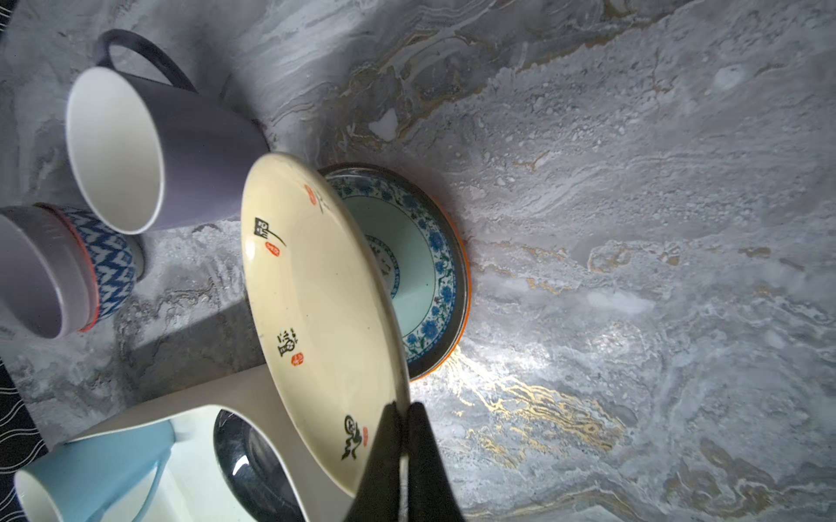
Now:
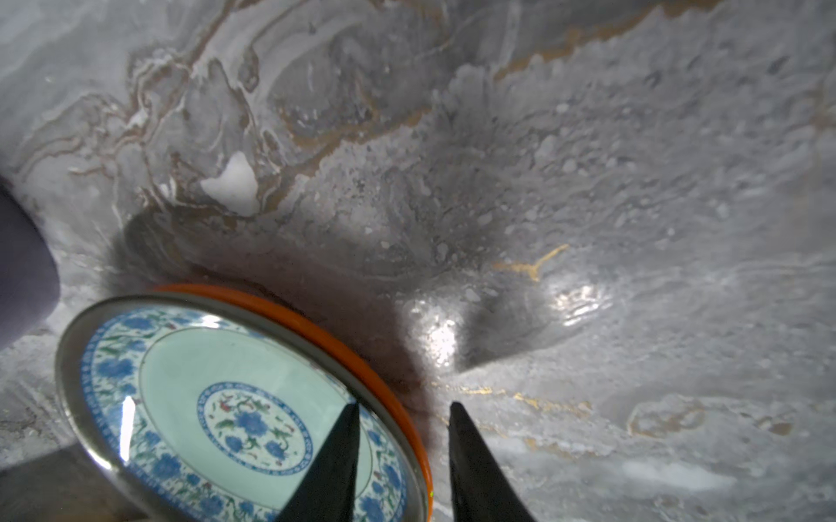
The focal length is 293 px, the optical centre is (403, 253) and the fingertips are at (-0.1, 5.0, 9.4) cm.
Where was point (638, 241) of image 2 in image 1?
[584, 147]
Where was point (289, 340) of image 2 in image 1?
[404, 186]
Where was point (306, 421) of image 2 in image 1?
[400, 260]
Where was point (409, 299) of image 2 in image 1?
[467, 186]
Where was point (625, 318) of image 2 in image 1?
[580, 192]
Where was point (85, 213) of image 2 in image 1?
[300, 142]
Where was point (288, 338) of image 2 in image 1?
[404, 185]
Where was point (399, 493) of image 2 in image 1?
[449, 307]
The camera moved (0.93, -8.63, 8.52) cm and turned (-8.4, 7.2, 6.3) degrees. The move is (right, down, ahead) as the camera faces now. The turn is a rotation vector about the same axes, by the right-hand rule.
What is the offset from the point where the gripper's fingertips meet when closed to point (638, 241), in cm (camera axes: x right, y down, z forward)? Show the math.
In image 1: (584, 147)
Lens distortion: small
Corrected for the turn = (584, 147) rotated by (8.4, -7.2, -6.3) degrees = (532, 87)
Parallax in y = 87 − 241 = -154 px
Pixels from centre = 87 − 253 = -166 px
Depth = (focal length × move down − pixels from centre × move ahead) / parallax = (293 × (-8.63) − (-166) × 8.52) / (-154) = (-2528.59 − (-1414.32)) / (-154) = -1114.27 / (-154) = 7.2 cm
Right of the camera = (x − centre x) × depth / focal length = (638 − 403) × 7.2 / 293 = 5.8 cm
Down from the camera = (y − centre y) × depth / focal length = (241 − 253) × 7.2 / 293 = -0.3 cm
Offset = (right, down, depth) − fingertips = (5.8, -0.3, 7.2) − (-0.1, 5.0, 9.4) = (5.9, -5.3, -2.2) cm
If I closed now, would that point be between the fingertips? no
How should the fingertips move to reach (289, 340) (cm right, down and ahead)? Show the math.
In image 1: (404, 186)
Lens distortion: small
Corrected for the turn = (404, 186) rotated by (8.4, -7.2, -6.3) degrees = (356, 140)
Parallax in y = 140 − 340 = -200 px
Pixels from centre = 140 − 253 = -113 px
Depth = (focal length × move down − pixels from centre × move ahead) / parallax = (293 × (-8.63) − (-113) × 8.52) / (-200) = (-2528.59 − (-962.76)) / (-200) = -1565.83 / (-200) = 7.8 cm
Right of the camera = (x − centre x) × depth / focal length = (289 − 403) × 7.8 / 293 = -3.0 cm
Down from the camera = (y − centre y) × depth / focal length = (340 − 253) × 7.8 / 293 = 2.3 cm
Offset = (right, down, depth) − fingertips = (-3.0, 2.3, 7.8) − (-0.1, 5.0, 9.4) = (-2.9, -2.7, -1.6) cm
If I closed now, would that point be between the fingertips? no
